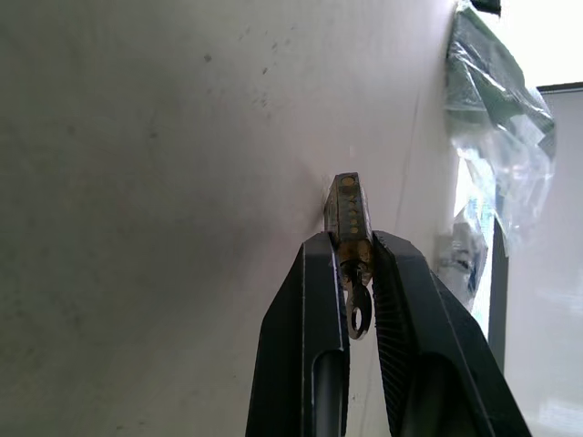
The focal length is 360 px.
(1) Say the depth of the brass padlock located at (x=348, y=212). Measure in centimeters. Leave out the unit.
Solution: 9.9
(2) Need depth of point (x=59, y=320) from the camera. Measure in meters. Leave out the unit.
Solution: 0.060
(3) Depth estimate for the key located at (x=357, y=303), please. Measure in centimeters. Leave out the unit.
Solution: 8.3
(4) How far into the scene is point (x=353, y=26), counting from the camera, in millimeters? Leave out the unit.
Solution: 157
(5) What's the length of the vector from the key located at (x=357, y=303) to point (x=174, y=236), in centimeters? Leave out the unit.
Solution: 4.4
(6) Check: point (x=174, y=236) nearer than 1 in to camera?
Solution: no
